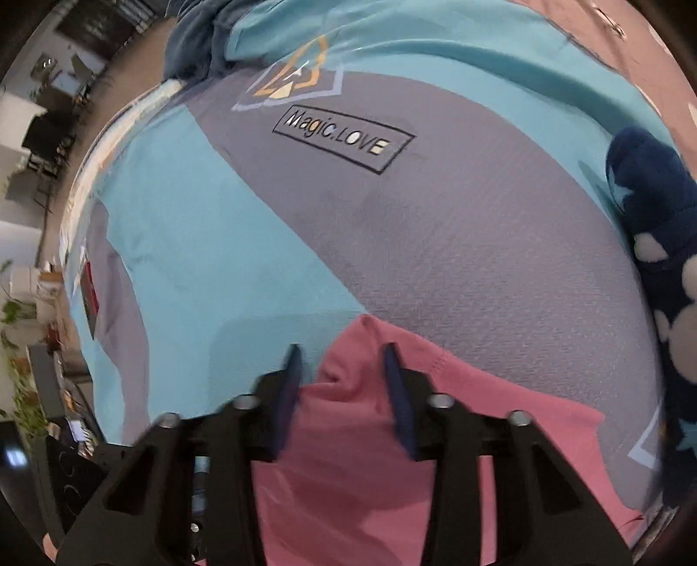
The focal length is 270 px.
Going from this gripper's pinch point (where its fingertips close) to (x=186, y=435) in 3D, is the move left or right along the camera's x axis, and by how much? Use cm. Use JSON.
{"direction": "left", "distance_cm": 5.2}

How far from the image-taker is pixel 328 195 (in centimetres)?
17.4

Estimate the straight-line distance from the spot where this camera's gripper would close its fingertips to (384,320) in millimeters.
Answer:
26

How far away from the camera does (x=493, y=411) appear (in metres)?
0.095

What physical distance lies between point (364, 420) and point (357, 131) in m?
0.190

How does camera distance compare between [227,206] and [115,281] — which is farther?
[115,281]

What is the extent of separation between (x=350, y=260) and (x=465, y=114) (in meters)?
0.135

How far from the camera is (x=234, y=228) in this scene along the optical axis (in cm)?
23.4

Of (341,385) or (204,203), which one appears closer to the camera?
(341,385)

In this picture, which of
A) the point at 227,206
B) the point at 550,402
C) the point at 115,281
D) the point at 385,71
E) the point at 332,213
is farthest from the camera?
the point at 115,281

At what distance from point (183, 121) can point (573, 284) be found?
565mm

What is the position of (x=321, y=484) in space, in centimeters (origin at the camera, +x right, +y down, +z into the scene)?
(-1.2, 10.2, 10.8)

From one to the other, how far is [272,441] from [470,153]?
0.178 metres

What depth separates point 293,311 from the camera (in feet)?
0.515

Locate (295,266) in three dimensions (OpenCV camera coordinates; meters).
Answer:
(-0.032, -0.011, 0.169)

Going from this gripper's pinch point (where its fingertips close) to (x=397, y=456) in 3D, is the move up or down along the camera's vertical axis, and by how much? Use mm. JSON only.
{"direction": "down", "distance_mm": 41}

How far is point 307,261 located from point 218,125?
336 millimetres

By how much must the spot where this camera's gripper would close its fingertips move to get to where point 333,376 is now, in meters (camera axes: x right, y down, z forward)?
(-0.007, 0.006, -0.012)

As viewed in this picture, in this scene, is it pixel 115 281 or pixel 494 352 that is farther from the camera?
pixel 115 281

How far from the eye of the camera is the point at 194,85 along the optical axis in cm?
37.1

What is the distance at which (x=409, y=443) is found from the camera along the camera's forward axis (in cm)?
7.0

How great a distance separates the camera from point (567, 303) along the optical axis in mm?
107

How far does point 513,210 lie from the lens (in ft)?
0.414

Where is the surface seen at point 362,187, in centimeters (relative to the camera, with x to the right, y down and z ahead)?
(1.1, -6.0, 16.1)

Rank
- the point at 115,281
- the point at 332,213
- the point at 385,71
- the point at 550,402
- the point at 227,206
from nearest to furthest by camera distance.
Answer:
the point at 550,402, the point at 332,213, the point at 385,71, the point at 227,206, the point at 115,281

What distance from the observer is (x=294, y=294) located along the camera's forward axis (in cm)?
16.2

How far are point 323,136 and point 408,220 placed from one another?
0.384 ft
